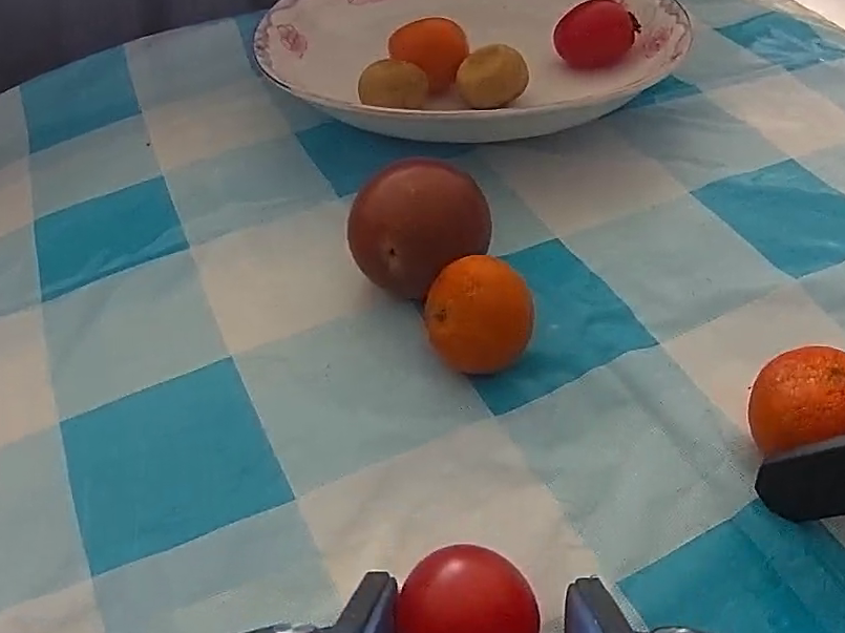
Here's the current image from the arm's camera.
Reading the photo right to left like a line of Arabic text, do you come to the blue checked cloth at x=64, y=373 before or after the photo's centre?

after

If a ripple spread out evenly in all directions from the camera, which object would it pass first, the red tomato at x=466, y=614 or the small orange at x=478, y=312?

the red tomato

If the photo were a map with north at the top, would the red tomato at x=466, y=614 be north of the small orange at x=478, y=312?

no

